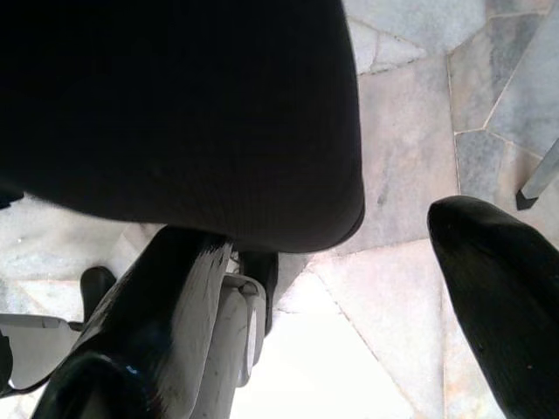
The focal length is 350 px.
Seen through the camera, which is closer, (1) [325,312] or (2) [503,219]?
(2) [503,219]

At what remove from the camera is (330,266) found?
60.5cm

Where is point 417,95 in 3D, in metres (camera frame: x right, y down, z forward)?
(0.232, -0.184, 0.582)

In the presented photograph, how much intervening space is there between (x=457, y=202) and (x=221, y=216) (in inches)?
2.43

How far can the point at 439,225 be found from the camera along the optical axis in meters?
0.092

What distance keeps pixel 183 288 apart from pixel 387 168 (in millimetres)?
570

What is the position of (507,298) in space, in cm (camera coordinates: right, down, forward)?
(4.3, 1.7, 6.5)

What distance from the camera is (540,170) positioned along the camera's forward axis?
0.592 m

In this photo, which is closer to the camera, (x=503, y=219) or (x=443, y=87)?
(x=503, y=219)

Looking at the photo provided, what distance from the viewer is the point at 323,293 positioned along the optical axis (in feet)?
2.002

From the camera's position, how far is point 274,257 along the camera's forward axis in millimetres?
599

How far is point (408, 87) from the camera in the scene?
58.1cm

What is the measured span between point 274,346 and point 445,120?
1.596 feet

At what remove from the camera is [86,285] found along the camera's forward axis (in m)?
0.594

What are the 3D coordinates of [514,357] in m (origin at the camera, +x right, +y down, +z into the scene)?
(0.044, 0.028, 0.064)

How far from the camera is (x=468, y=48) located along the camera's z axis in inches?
22.67

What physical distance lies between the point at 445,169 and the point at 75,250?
0.649 m

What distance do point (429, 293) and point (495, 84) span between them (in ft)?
1.216

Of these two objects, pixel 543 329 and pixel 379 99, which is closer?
pixel 543 329

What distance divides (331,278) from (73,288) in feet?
1.473

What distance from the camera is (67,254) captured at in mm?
605
